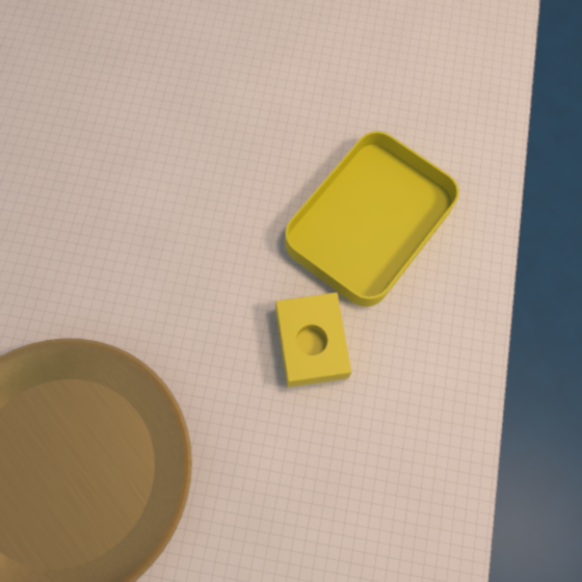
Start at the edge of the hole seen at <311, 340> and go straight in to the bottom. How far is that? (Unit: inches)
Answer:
Roughly 0.5 inches.
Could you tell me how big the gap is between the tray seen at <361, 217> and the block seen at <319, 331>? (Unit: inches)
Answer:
Roughly 0.4 inches.
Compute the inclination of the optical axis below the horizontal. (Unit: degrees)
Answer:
Roughly 71 degrees.
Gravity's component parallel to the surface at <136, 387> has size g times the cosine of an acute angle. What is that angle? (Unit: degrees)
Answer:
Roughly 67 degrees.
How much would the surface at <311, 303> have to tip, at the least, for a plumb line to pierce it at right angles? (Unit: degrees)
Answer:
Roughly 0 degrees.
